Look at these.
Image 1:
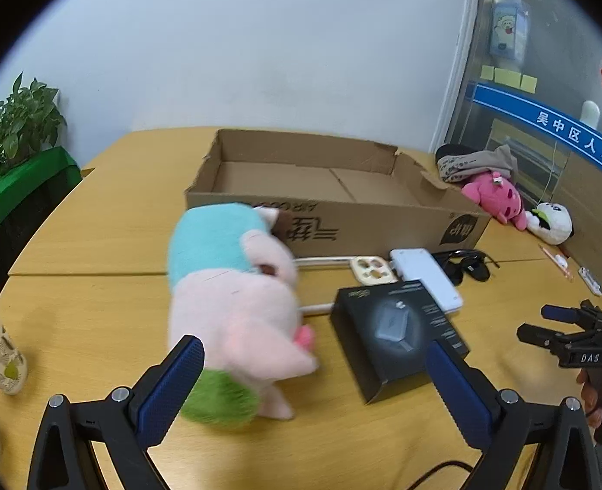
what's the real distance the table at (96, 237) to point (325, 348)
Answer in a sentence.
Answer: I get 32.8 cm.
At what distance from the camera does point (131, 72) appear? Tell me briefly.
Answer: About 60.6 cm from the camera.
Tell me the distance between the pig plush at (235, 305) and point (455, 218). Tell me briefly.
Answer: approx 30.6 cm
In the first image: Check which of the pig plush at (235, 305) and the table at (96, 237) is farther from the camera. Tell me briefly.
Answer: the table
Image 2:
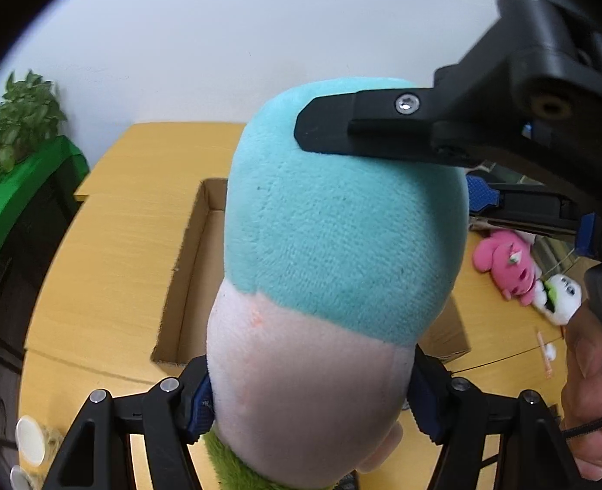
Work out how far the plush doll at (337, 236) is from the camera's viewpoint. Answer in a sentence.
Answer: The plush doll at (337, 236) sits about 7.0 cm away.
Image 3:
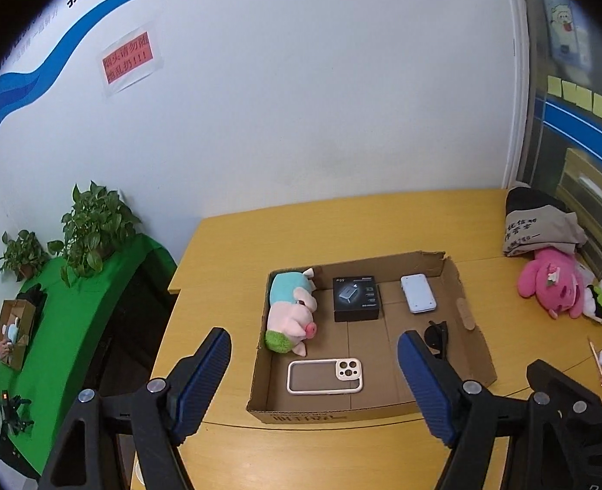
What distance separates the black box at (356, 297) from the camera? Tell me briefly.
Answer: About 59.1 cm.
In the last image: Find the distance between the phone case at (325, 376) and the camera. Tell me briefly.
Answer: About 50.0 cm.
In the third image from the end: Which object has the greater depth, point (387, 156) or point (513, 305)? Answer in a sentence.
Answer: Point (387, 156) lies farther out.
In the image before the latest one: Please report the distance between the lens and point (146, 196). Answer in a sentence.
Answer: I'd estimate 53.4 cm.
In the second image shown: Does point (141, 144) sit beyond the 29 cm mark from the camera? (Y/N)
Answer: Y
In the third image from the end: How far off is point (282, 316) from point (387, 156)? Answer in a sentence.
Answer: I get 53.6 cm.
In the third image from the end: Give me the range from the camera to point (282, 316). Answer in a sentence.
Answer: Its depth is about 15.4 cm.
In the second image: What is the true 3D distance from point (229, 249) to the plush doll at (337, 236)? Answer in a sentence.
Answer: My estimate is 3.7 cm.
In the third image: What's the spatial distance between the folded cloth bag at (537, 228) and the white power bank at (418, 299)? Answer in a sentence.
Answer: I get 44.4 cm.
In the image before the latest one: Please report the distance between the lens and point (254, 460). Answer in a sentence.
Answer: Its depth is about 8.1 cm.
